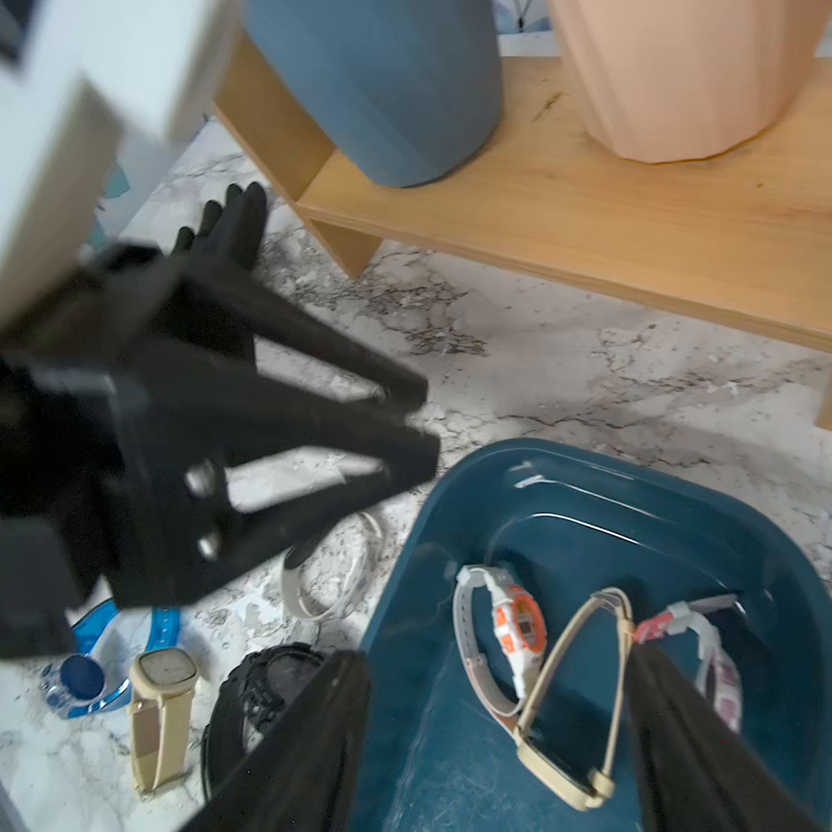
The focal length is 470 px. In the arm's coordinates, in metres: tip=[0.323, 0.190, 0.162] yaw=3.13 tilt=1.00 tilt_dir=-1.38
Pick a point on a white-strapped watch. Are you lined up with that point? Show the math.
White-strapped watch: pixel (517, 616)
Spot straight below the gripper: (578, 684)
Error right in the picture ≈ -0.022 m
Error up in the picture ≈ 0.026 m
Picture right, in the arm's axes = (cos(yaw), sin(yaw)) = (cos(3.13), sin(3.13)) = (-1.000, 0.012)
Picture up, in the arm's axes = (-sin(yaw), cos(yaw)) = (-0.012, -1.000)
Move = error right · picture right + error up · picture up = -0.022 · (-1.000, 0.012) + 0.026 · (-0.012, -1.000) = (0.022, -0.026) m
New position = tip + move = (0.323, 0.190) + (0.022, -0.026) = (0.345, 0.164) m
Length of the move = √(0.022² + (-0.026)²) = 0.034 m
Lined up (within 0.02 m)? 0.034 ≥ 0.02, so no
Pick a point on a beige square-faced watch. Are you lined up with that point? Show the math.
Beige square-faced watch: pixel (161, 674)
Spot straight below the gripper: (578, 684)
Error right in the picture ≈ -0.243 m
Error up in the picture ≈ 0.002 m
Picture right, in the arm's axes = (cos(yaw), sin(yaw)) = (cos(3.13), sin(3.13)) = (-1.000, 0.012)
Picture up, in the arm's axes = (-sin(yaw), cos(yaw)) = (-0.012, -1.000)
Move = error right · picture right + error up · picture up = -0.243 · (-1.000, 0.012) + 0.002 · (-0.012, -1.000) = (0.243, -0.005) m
New position = tip + move = (0.323, 0.190) + (0.243, -0.005) = (0.566, 0.185) m
Length of the move = √(0.243² + (-0.005)²) = 0.243 m
Lined up (within 0.02 m)? 0.243 ≥ 0.02, so no
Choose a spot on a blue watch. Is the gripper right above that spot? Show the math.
Blue watch: pixel (73, 677)
Spot straight below the gripper: (578, 684)
Error right in the picture ≈ -0.315 m
Error up in the picture ≈ 0.000 m
Picture right, in the arm's axes = (cos(yaw), sin(yaw)) = (cos(3.13), sin(3.13)) = (-1.000, 0.012)
Picture up, in the arm's axes = (-sin(yaw), cos(yaw)) = (-0.012, -1.000)
Move = error right · picture right + error up · picture up = -0.315 · (-1.000, 0.012) + 0.000 · (-0.012, -1.000) = (0.315, -0.004) m
New position = tip + move = (0.323, 0.190) + (0.315, -0.004) = (0.638, 0.186) m
Length of the move = √(0.315² + (-0.004)²) = 0.315 m
Lined up (within 0.02 m)? 0.315 ≥ 0.02, so no
